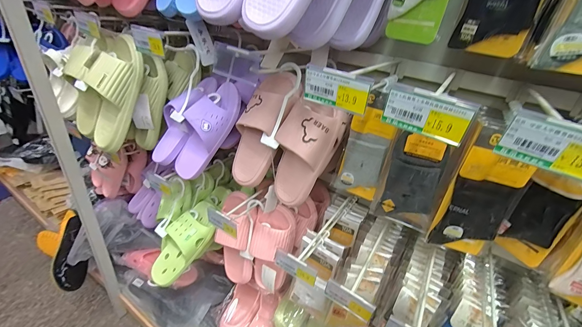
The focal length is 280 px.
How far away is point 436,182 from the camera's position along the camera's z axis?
1.618ft

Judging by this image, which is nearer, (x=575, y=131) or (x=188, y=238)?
(x=575, y=131)

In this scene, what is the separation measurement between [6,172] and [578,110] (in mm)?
2120

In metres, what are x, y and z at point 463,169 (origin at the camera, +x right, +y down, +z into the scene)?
(0.277, 0.010, 0.446)

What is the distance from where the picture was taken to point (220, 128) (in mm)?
585

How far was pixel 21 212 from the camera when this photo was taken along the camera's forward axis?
143.6 cm

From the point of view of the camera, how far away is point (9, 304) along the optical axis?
104.5cm

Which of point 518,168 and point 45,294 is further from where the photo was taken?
point 45,294

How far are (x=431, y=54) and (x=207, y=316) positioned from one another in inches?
36.25

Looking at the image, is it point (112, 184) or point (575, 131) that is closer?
point (575, 131)

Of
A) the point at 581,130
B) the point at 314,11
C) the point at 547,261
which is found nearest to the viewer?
the point at 581,130

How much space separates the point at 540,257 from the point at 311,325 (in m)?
0.592

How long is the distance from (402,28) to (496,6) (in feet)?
0.400

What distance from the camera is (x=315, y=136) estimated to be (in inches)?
19.66

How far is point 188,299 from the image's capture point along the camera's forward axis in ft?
2.775

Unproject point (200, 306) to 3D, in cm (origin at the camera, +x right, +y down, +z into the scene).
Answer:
(-27.5, 43.4, 84.4)

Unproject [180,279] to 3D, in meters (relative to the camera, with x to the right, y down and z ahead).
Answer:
(-0.334, 0.352, 0.843)

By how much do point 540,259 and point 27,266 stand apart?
173.2 cm

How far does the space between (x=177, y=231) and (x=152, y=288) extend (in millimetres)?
296

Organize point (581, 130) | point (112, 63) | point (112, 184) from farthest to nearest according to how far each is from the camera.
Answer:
point (112, 184) → point (112, 63) → point (581, 130)

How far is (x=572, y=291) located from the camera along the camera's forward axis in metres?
0.428

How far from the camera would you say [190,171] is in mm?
624

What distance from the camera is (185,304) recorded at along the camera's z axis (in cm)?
83.3
